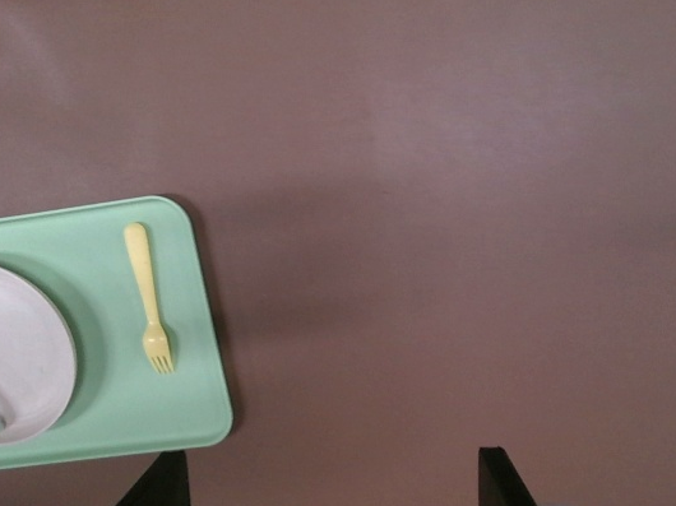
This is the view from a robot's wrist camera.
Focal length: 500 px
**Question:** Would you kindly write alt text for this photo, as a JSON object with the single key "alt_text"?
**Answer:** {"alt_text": "A light green tray holding a yellow fork and a pale round dish, partly in view on a plain brown surface."}

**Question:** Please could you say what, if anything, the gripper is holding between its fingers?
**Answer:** Nothing between its fingers.

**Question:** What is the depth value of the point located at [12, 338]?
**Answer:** 524 mm

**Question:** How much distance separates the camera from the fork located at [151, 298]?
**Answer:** 504 mm

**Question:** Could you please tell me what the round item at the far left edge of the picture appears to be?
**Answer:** It appears to be a pale plate or shallow bowl, partly cut off by the edge of the picture.

